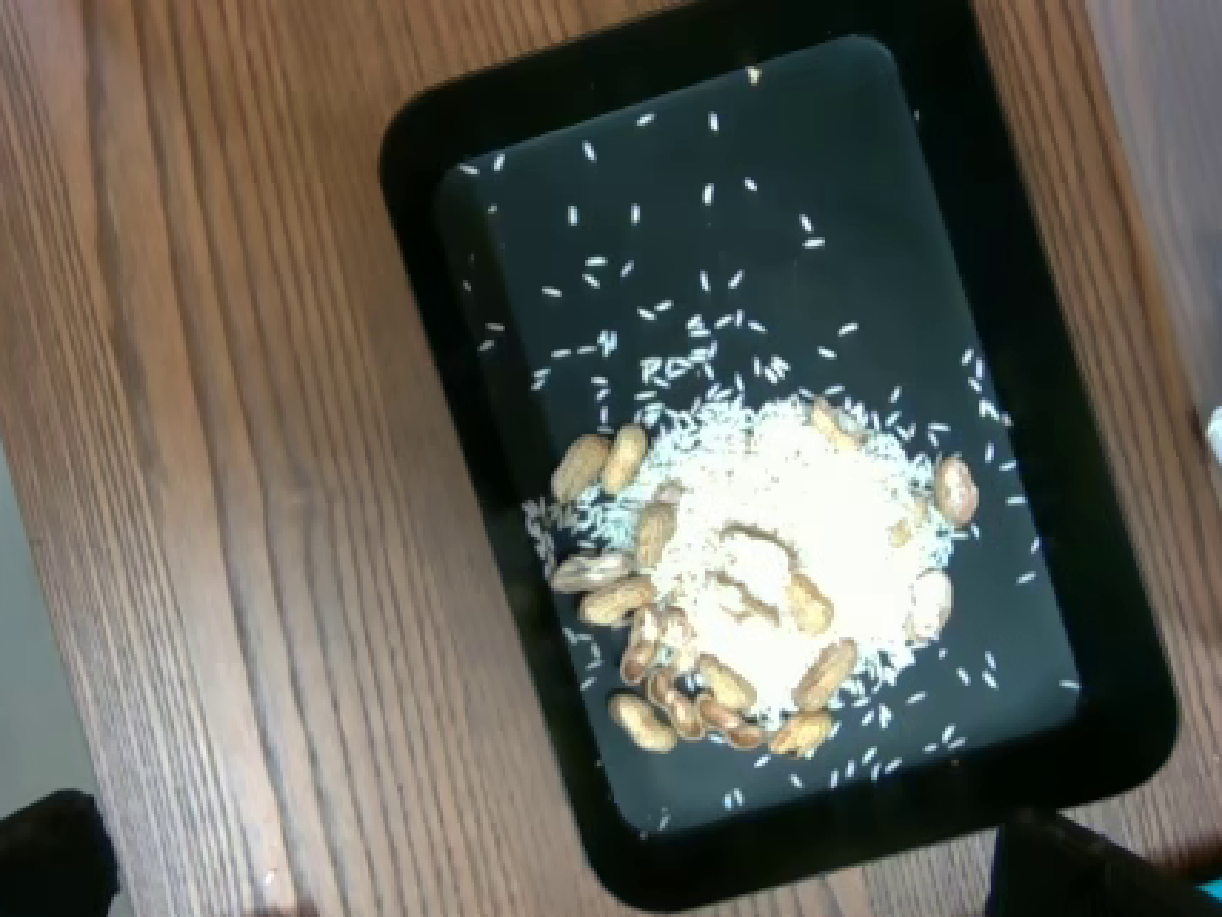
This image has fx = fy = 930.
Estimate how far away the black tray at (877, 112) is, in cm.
29.7
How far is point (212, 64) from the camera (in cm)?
33.2
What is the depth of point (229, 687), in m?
0.34
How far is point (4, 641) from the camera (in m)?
1.16
